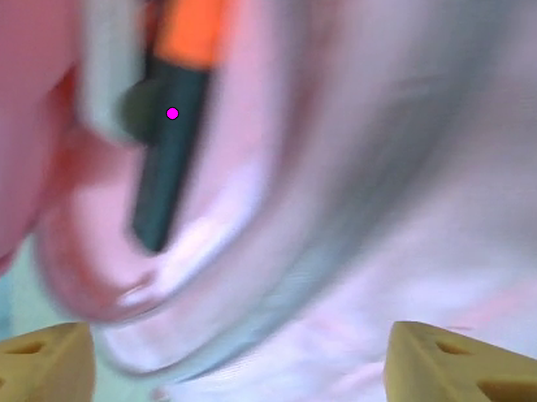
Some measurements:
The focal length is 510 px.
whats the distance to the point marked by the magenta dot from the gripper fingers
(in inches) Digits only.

3.9

